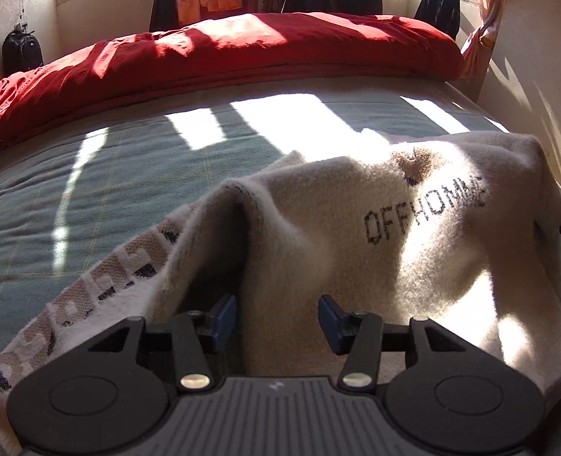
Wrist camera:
Prompt: closer to camera: the red duvet at (223, 52) or the bed at (132, 177)?
a) the bed
b) the red duvet
Response: a) the bed

Prompt: closer to camera: point (62, 324) or point (216, 82)?
a) point (216, 82)
b) point (62, 324)
Response: b) point (62, 324)

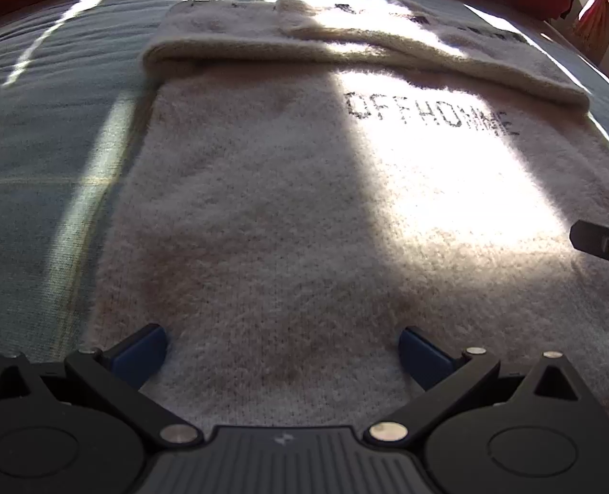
Prompt: closer to camera: the grey-green woven bedspread at (0, 171) or point (145, 319)?
a) point (145, 319)
b) the grey-green woven bedspread at (0, 171)
Response: a) point (145, 319)

Prompt: closer to camera: point (167, 468) or point (481, 239)?
a) point (167, 468)
b) point (481, 239)
Response: a) point (167, 468)

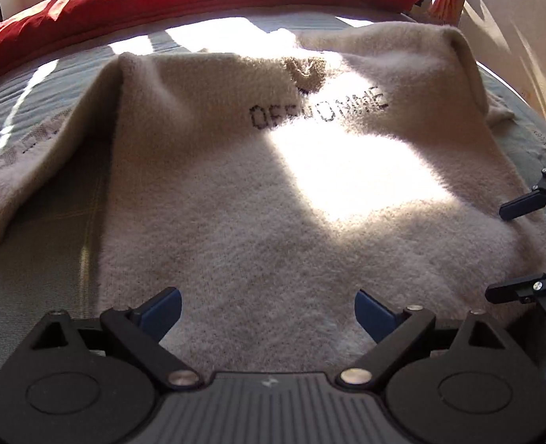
Prompt: closer to camera: point (260, 74) or the fluffy cream sweater at (273, 212)?
a) point (260, 74)
b) the fluffy cream sweater at (273, 212)
Response: b) the fluffy cream sweater at (273, 212)

Prompt: closer to camera: point (442, 101) or the grey-green bed sheet at (36, 291)?
a) the grey-green bed sheet at (36, 291)
b) point (442, 101)
Response: a) the grey-green bed sheet at (36, 291)

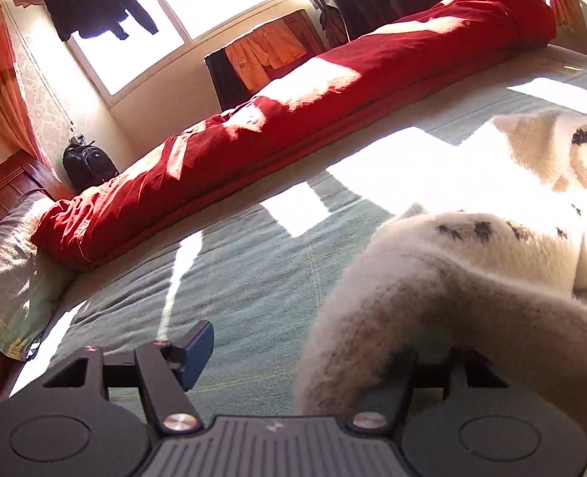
Prompt: closer to camera: point (137, 91) or point (422, 167)?
a) point (422, 167)
b) point (137, 91)
Response: a) point (422, 167)

Prompt: closer to camera: point (123, 143) or the green bedspread at (244, 271)?
a) the green bedspread at (244, 271)
b) point (123, 143)
Response: a) the green bedspread at (244, 271)

